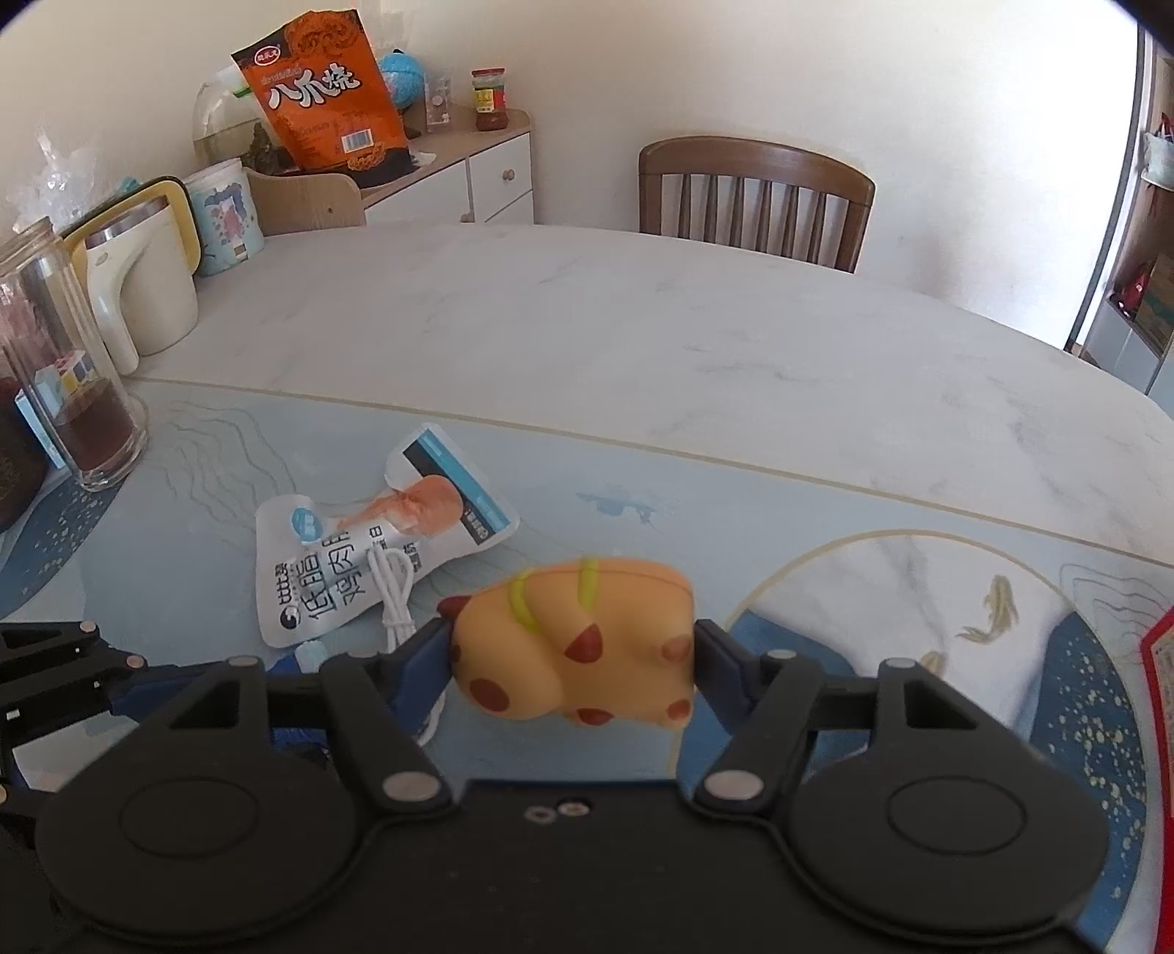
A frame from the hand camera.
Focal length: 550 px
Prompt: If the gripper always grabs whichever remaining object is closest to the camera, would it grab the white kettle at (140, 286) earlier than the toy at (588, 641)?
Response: no

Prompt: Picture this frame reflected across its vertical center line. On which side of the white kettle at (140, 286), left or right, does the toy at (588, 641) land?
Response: left

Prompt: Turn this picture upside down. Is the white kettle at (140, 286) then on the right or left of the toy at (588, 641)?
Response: right

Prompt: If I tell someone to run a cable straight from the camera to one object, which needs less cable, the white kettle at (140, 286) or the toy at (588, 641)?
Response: the toy

